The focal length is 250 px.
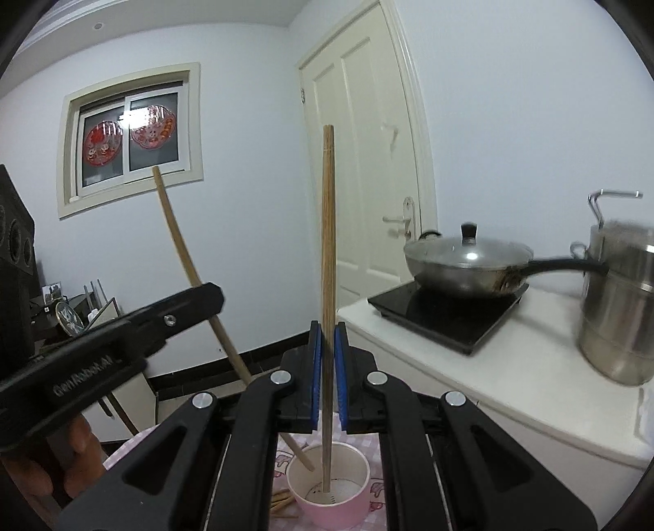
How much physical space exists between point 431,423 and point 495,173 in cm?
78.2

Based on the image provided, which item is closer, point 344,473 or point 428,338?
point 344,473

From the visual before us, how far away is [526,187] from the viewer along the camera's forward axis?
0.517 meters

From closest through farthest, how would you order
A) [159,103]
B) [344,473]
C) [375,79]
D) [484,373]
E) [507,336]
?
[344,473] < [484,373] < [507,336] < [375,79] < [159,103]

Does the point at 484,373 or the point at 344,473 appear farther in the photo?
the point at 484,373

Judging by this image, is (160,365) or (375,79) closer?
(375,79)

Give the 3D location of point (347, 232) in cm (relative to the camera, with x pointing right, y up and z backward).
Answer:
(11.5, 18.6, -137.1)

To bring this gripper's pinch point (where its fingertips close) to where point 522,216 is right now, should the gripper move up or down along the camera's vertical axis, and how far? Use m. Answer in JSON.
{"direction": "up", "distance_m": 0.178}

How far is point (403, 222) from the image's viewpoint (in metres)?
0.969

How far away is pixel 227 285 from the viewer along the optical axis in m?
1.490

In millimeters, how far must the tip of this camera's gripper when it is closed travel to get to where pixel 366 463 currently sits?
161

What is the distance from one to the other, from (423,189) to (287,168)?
3.231 feet

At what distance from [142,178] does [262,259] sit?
38.04 inches

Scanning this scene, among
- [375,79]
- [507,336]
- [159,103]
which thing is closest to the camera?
[507,336]

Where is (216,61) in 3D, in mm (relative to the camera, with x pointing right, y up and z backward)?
(-731, 1364, -1150)

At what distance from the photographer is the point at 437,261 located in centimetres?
44.5

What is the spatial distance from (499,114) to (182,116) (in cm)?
168.2

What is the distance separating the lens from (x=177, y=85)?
3.745 feet

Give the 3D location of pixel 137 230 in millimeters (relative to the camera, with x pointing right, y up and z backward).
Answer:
(-1095, 210, -1160)

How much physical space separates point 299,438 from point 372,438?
0.113 metres

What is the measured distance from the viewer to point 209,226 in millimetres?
1379

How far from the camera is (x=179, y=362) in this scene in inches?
54.71

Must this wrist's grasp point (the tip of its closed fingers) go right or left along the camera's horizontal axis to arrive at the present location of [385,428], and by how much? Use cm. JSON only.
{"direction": "right", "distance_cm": 1.7}

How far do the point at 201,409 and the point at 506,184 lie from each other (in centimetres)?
81.2

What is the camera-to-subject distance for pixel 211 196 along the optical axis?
1356 mm

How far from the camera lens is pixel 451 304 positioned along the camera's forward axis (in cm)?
47.9

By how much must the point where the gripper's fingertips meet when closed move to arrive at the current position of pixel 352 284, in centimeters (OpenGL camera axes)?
(14.7, -6.5, -130.9)
